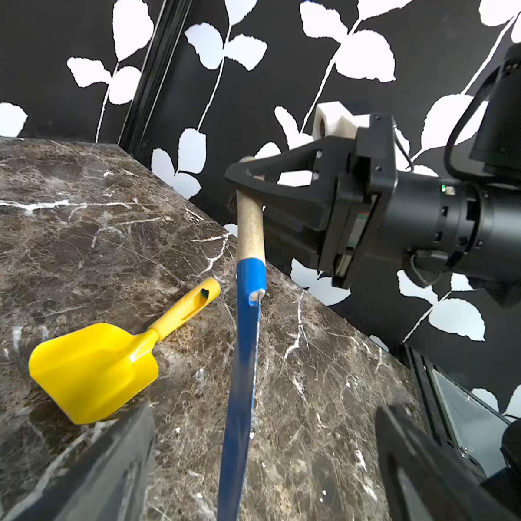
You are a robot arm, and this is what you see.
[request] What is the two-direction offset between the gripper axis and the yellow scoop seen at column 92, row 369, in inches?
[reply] 5.0 inches to the left; 3.3 inches down
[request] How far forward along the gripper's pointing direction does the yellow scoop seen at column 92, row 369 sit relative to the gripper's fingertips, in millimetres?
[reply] about 96 millimetres
